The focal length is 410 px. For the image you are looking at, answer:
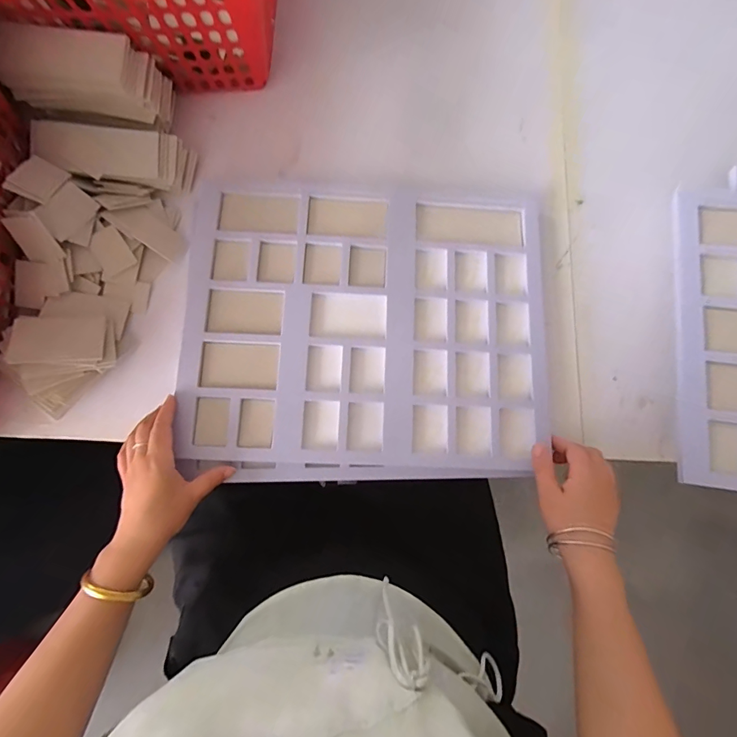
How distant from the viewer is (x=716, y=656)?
1.14m

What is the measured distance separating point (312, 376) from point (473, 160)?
377 mm

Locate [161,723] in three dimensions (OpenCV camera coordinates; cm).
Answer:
(-12.0, 20.6, 23.4)

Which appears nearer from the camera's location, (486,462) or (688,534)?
(486,462)

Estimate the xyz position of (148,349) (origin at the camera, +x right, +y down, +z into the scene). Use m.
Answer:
(-0.266, -0.024, 0.490)

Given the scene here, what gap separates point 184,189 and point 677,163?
0.67 meters

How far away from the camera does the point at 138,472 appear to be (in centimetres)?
40.7

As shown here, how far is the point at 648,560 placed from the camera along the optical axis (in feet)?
3.87

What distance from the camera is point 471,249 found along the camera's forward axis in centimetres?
51.0

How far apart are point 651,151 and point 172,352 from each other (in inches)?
27.81

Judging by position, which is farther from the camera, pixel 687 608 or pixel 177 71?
pixel 687 608

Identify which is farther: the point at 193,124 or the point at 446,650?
the point at 193,124

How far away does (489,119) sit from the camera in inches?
22.79

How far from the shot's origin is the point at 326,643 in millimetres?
317

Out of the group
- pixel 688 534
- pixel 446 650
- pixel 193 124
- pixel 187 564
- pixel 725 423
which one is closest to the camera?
pixel 446 650

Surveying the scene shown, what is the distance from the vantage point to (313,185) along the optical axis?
527mm

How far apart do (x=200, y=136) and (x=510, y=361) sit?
0.49 m

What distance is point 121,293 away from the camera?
1.614 ft

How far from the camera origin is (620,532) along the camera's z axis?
1.23 metres

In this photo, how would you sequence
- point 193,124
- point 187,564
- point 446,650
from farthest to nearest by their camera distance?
point 193,124
point 187,564
point 446,650

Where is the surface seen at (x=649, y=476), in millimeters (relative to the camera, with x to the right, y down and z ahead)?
(802, 307, 1156)

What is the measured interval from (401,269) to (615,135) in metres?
0.39

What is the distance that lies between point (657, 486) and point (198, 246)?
1309mm
